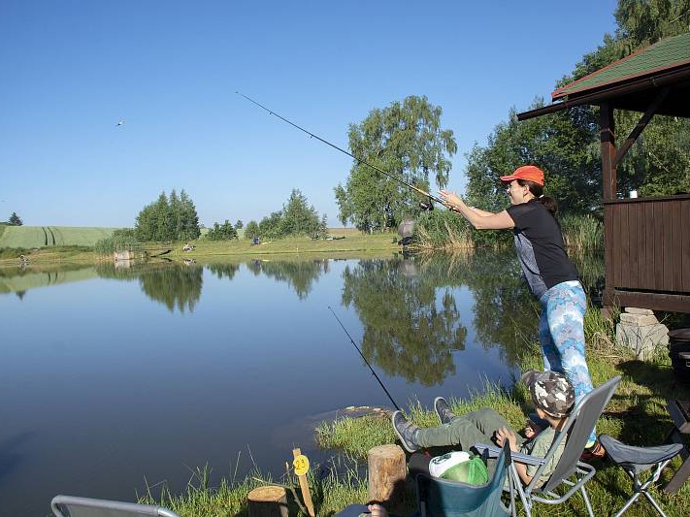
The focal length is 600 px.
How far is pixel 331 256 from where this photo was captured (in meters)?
37.9

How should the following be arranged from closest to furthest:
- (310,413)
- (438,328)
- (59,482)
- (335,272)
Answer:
(59,482) < (310,413) < (438,328) < (335,272)

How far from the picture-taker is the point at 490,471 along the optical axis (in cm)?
270

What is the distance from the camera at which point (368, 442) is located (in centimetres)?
546

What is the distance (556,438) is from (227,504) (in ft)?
8.42

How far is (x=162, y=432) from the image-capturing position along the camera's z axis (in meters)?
6.56

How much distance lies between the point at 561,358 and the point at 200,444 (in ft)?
12.8

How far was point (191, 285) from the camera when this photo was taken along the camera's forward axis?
887 inches

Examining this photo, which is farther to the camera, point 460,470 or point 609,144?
point 609,144

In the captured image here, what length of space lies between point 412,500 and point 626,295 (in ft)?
15.8

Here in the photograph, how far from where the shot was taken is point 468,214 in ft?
12.6

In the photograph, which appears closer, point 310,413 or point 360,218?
point 310,413

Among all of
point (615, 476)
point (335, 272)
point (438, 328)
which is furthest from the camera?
point (335, 272)

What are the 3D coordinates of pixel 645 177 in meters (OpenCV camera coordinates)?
(11.33, -3.04, 22.65)

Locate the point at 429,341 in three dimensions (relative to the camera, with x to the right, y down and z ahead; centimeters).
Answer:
(144, 142, 1019)

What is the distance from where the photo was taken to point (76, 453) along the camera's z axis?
613 centimetres

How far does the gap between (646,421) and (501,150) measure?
90.5 ft

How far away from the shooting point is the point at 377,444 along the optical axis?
5353 millimetres

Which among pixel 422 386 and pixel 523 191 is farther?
pixel 422 386

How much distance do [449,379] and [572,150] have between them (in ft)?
70.9

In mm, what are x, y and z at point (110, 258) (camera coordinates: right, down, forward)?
(-17873, -2, 45103)

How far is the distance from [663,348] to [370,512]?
5.04m

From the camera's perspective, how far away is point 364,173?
4681 centimetres
